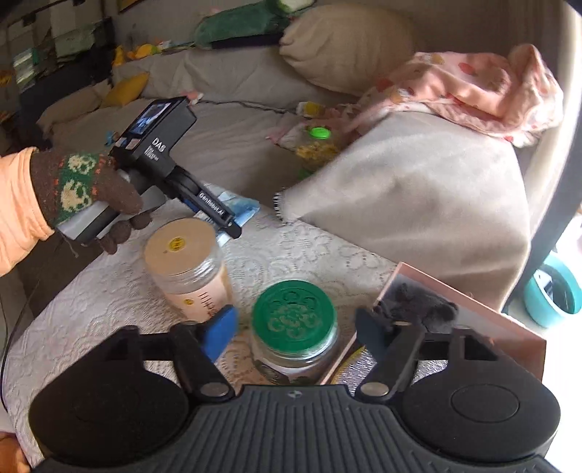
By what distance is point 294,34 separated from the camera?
675 millimetres

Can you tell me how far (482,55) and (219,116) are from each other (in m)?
0.873

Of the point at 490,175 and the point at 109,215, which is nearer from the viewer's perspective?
the point at 109,215

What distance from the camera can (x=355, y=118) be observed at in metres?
0.444

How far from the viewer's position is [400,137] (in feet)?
1.003

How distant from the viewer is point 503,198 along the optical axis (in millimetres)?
233

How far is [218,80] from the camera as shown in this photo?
3.332 ft

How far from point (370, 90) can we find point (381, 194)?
43.0 centimetres

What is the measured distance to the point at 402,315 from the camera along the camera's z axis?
0.697 ft

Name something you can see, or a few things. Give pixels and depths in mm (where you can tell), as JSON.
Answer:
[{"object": "pink box", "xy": [454, 320]}, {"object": "pink patterned cloth", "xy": [473, 87], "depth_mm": 305}, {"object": "green-lidded glass jar", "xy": [294, 320]}, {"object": "beige cushion", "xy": [346, 43], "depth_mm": 639}, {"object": "tan-lidded jar", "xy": [185, 262], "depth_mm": 216}, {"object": "pack", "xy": [243, 209], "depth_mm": 385}]

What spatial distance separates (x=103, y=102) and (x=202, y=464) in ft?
6.798

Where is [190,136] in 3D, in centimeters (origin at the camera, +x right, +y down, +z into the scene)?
(-33.7, -35.7, 78.5)

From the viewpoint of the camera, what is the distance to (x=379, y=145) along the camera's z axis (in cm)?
29.2

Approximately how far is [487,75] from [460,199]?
0.338 meters

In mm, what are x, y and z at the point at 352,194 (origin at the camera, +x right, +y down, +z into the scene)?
(64, -57, 291)

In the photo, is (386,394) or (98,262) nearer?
(386,394)

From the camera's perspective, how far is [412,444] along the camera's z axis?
3.8 cm
